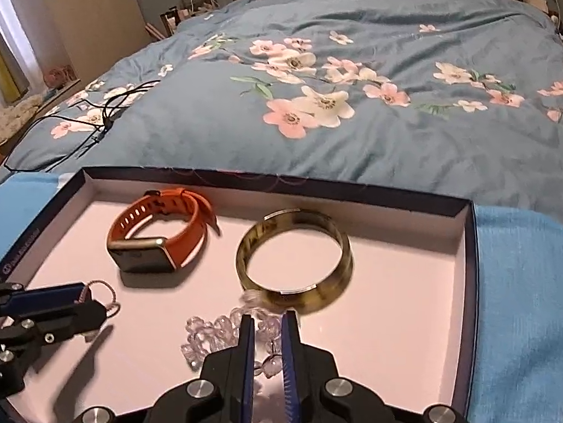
If you faced the camera, which of your ears, right or left, would be farther from the orange watch?
=> left
In standard image coordinates, is the x value of the orange watch less than half the image width?
=> yes
